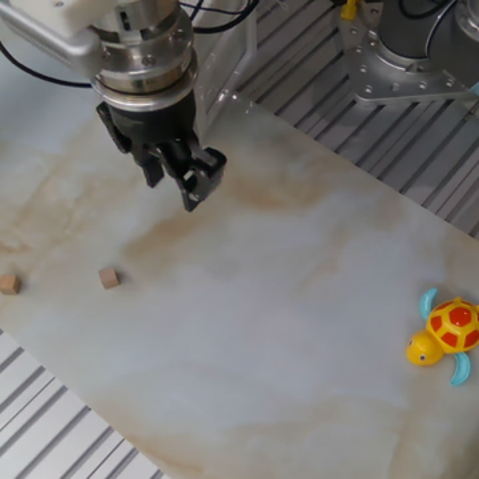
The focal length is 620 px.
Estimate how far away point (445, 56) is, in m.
0.910
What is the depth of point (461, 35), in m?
0.856
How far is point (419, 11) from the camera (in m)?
0.910
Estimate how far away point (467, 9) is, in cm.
83.0
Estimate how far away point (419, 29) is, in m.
0.921
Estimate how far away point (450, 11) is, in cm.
88.8
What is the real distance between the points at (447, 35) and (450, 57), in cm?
3.2
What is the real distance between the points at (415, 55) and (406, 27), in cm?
5.9
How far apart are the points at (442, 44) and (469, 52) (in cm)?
5.4
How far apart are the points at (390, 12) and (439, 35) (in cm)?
9.6
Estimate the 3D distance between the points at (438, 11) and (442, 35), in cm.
3.5
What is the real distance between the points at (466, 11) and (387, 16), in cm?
15.6
